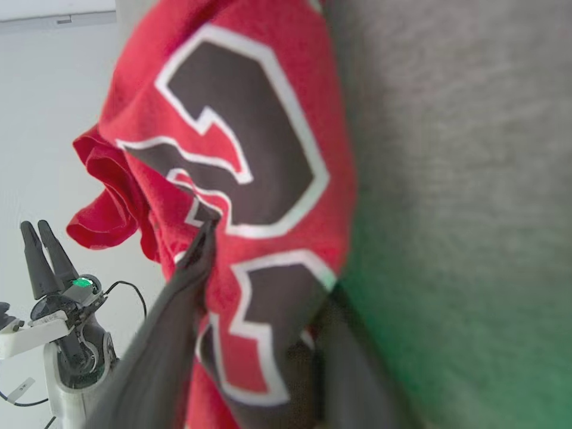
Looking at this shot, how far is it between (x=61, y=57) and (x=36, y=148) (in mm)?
258

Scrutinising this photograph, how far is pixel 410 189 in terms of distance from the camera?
0.223ft

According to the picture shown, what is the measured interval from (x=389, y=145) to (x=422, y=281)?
0.033m

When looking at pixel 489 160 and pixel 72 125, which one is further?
pixel 72 125

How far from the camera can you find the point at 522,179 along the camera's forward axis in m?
0.052

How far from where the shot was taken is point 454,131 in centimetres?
5.7

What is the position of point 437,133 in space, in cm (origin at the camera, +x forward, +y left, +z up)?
(5.9, -2.9, 1.6)

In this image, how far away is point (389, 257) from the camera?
0.077 m

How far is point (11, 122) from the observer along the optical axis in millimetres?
673

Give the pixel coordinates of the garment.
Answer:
(226,119)

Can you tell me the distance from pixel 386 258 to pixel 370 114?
0.036 meters

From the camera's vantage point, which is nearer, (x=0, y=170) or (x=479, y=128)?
(x=479, y=128)

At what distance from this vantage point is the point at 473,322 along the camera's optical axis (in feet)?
0.216

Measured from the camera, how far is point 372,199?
75mm

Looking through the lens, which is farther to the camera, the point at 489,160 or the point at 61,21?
the point at 61,21

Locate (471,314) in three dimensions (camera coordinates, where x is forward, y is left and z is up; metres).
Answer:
(0.066, -0.039, -0.021)

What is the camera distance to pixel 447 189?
6.2cm
